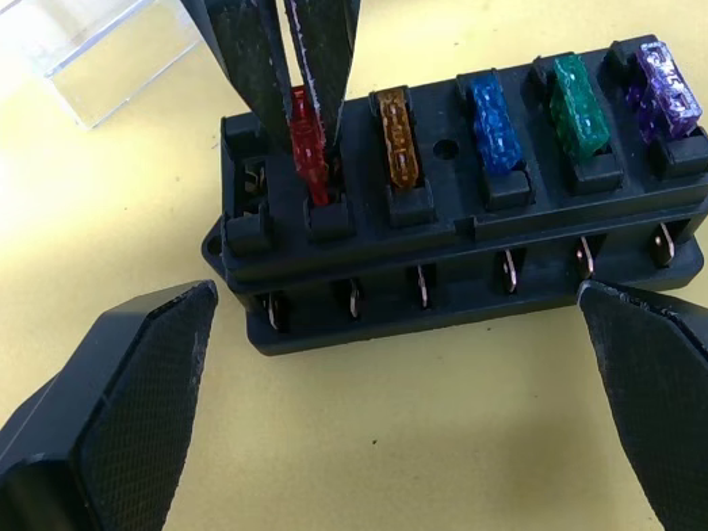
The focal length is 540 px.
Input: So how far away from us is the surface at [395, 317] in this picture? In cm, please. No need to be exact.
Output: 11 centimetres
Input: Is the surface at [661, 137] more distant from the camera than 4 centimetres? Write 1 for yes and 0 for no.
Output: 1
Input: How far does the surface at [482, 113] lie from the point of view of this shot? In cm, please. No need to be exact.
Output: 11 centimetres
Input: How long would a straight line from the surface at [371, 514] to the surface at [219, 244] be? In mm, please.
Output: 68 millimetres
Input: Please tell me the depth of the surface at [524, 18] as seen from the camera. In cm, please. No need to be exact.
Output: 16 centimetres
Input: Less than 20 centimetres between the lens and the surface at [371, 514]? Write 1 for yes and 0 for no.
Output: 1
